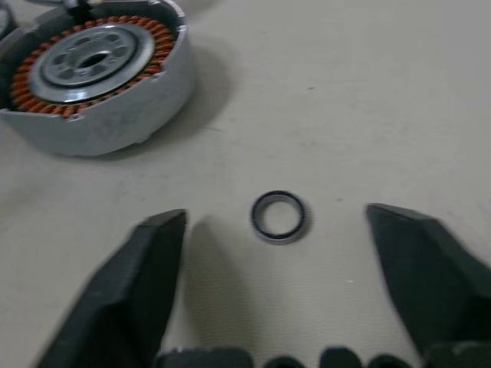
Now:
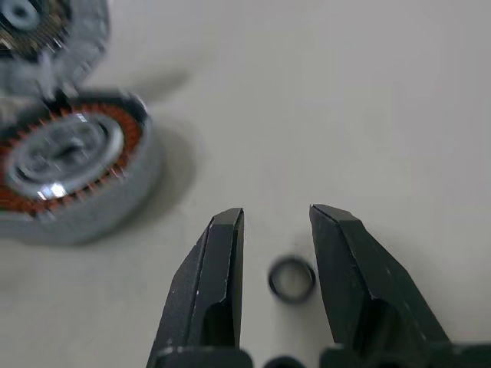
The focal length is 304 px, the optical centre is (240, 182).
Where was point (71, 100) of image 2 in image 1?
[97, 10]
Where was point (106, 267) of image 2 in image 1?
[135, 182]
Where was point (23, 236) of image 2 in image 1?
[49, 146]
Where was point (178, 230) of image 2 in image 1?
[213, 147]
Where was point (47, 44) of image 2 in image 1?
out of view
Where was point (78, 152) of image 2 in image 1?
[106, 60]
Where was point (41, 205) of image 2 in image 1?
[67, 108]
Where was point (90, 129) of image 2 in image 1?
[119, 37]
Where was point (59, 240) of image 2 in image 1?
[86, 150]
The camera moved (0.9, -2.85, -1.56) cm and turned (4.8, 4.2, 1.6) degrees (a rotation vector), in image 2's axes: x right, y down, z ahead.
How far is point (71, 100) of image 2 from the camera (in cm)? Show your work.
In image 1: (97, 10)
Lens distortion: small
Corrected for the turn = (97, 10) rotated by (-4.8, -4.2, -1.6) degrees = (71, 41)
Disparity in y = 41 - 100 = -59 px
Pixels from centre = 41 - 182 = -141 px
Depth = (focal length * move down - pixels from centre * move ahead) / disparity = (304 * (-2.85) - (-141) * (-1.56)) / (-59) = (-866.4 - 219.96) / (-59) = -1086.36 / (-59) = 18.4 cm
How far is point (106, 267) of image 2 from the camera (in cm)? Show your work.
In image 1: (135, 182)
Lens distortion: small
Corrected for the turn = (135, 182) rotated by (-4.8, -4.2, -1.6) degrees = (109, 211)
Disparity in y = 211 - 267 = -56 px
Pixels from centre = 211 - 182 = 29 px
Depth = (focal length * move down - pixels from centre * move ahead) / disparity = (304 * (-2.85) - 29 * (-1.56)) / (-56) = (-866.4 - (-45.24)) / (-56) = -821.16 / (-56) = 14.7 cm
